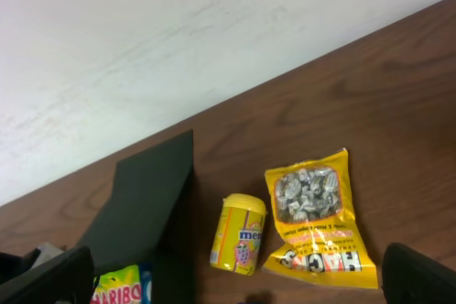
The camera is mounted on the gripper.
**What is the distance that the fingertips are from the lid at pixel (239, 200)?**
0.277 meters

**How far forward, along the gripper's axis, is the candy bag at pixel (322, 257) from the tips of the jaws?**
0.173 meters

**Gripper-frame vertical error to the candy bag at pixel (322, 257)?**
0.156 meters down

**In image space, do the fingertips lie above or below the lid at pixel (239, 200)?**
below

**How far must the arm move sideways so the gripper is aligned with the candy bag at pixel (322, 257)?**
0.094 meters right

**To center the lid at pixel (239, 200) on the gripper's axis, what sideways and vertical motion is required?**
0.006 meters right, then 0.131 meters down

